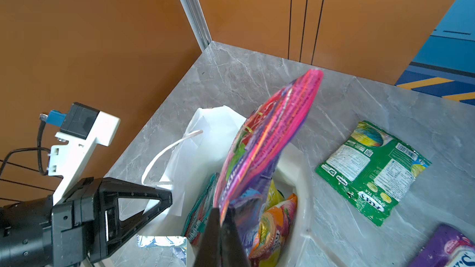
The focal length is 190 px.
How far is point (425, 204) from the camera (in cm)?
34.5
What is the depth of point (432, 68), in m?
0.40
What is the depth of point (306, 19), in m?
0.47
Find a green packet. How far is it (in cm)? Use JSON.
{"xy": [372, 169], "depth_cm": 36.6}
